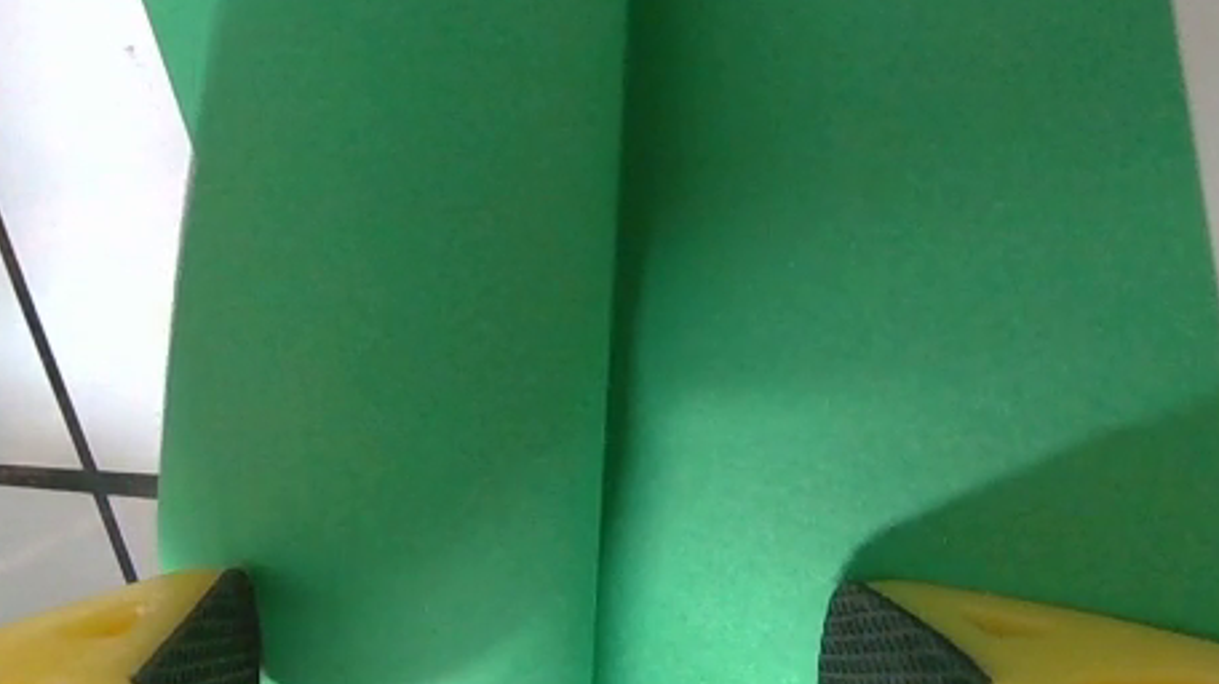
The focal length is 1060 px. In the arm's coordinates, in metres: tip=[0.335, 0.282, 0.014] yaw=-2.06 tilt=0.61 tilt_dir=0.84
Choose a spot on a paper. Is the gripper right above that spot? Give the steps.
Paper: pixel (886, 244)
Spot straight below the gripper: (559, 617)
Gap right in the picture ≈ 0.023 m
Gap up in the picture ≈ 0.036 m
Picture right, in the arm's axes = (cos(yaw), sin(yaw)) = (cos(-2.06), sin(-2.06)) = (-0.470, -0.883)
Picture up, in the arm's axes = (-sin(yaw), cos(yaw)) = (0.883, -0.470)
Move = gap right × picture right + gap up × picture up = 0.023 × (-0.470, -0.883) + 0.036 × (0.883, -0.470) = (0.021, -0.037) m
Target = tip + move = (0.335, 0.282) + (0.021, -0.037) = (0.356, 0.245) m
Distance to move = √(0.021² + (-0.037)²) = 0.043 m
Lined up (within 0.02 m)? 0.043 ≥ 0.02, so no
